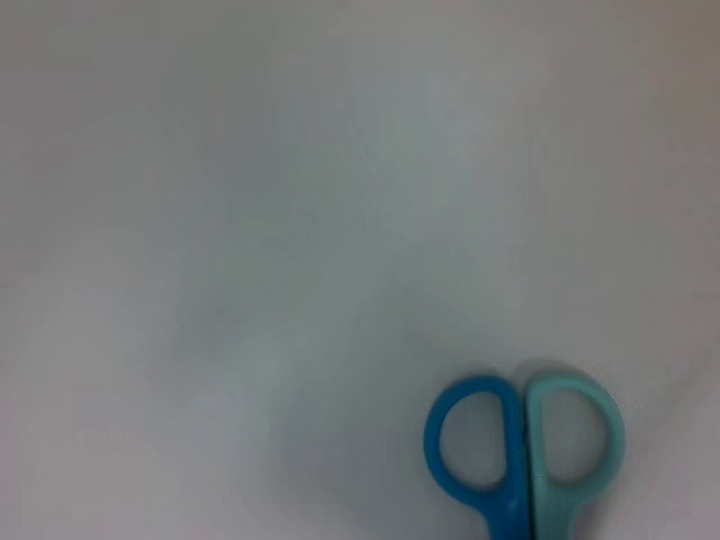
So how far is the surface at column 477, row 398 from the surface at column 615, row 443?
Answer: My estimate is 0.038 m.
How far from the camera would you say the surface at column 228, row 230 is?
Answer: Maybe 0.193 m.
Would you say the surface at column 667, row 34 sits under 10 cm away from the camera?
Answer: No.
